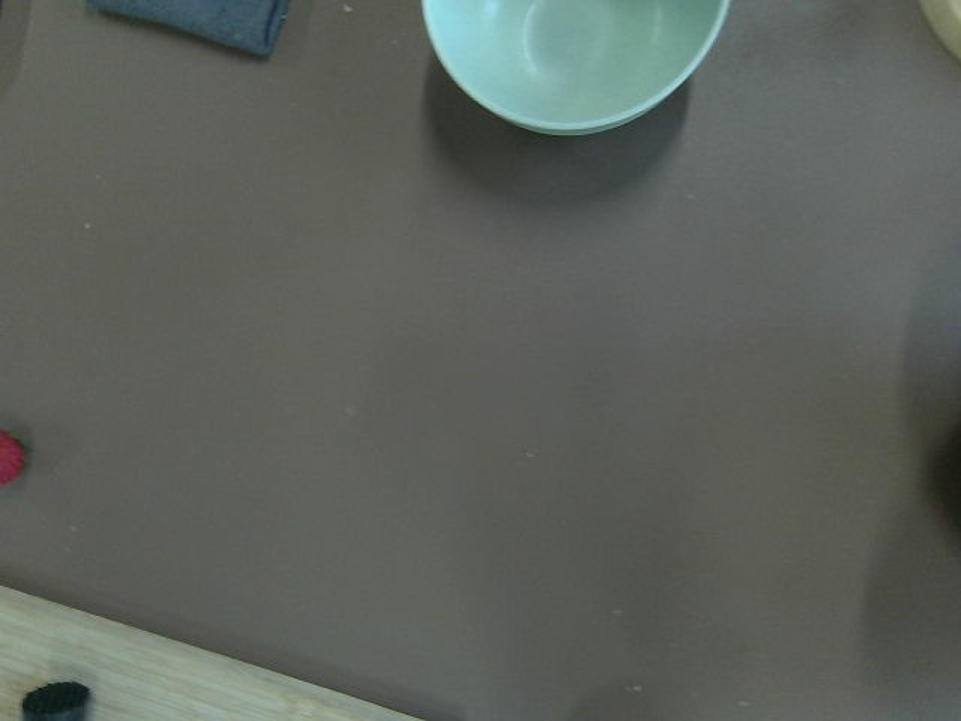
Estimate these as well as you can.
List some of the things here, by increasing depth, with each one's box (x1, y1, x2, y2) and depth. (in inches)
- mint green bowl: [422, 0, 730, 135], 13.9 in
- light wooden board: [0, 587, 413, 721], 15.5 in
- red raspberry: [0, 430, 26, 485], 15.5 in

